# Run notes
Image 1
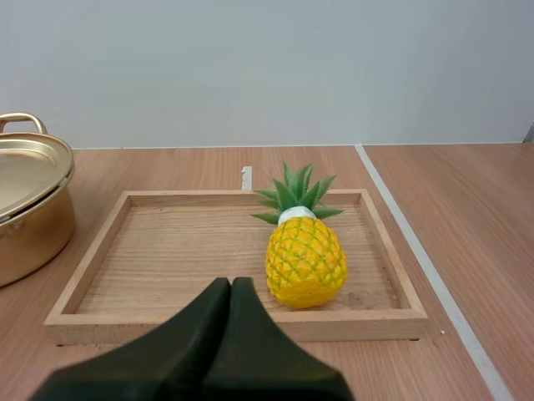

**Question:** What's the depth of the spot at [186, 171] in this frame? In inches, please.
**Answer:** The picture puts the spot at [186, 171] at a depth of 16.7 inches.

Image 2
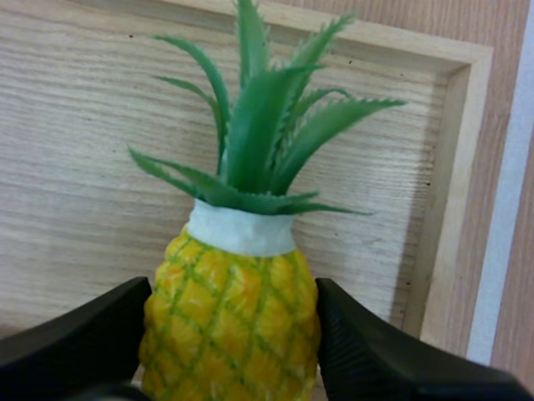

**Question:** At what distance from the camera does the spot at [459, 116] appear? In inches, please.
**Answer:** The distance between the camera and the spot at [459, 116] comes out to 5.0 inches.

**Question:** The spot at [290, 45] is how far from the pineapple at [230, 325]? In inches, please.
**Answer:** From the pineapple at [230, 325] to the spot at [290, 45] it is 4.4 inches.

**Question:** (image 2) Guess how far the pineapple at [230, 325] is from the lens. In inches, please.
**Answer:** The picture puts the pineapple at [230, 325] at a depth of 3.3 inches.

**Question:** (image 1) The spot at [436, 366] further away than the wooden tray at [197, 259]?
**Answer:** No.

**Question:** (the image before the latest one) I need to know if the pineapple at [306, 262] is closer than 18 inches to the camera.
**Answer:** Yes.

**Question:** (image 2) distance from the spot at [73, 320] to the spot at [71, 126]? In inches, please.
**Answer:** The spot at [73, 320] and the spot at [71, 126] are 3.5 inches apart.

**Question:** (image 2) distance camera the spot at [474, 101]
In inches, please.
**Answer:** The z-distance from the camera to the spot at [474, 101] is 4.9 inches.

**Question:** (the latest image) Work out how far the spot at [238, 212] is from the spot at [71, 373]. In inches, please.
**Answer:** The Euclidean distance from the spot at [238, 212] to the spot at [71, 373] measures 2.2 inches.

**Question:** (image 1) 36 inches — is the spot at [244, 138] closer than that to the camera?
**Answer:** Yes.

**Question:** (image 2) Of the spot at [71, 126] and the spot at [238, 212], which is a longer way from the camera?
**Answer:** Comparing how far the spot at [71, 126] and the spot at [238, 212] are from the camera, the farther is the spot at [71, 126].

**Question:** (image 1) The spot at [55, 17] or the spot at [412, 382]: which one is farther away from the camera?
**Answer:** Of the spot at [55, 17] and the spot at [412, 382], the camera is farther from the spot at [55, 17].

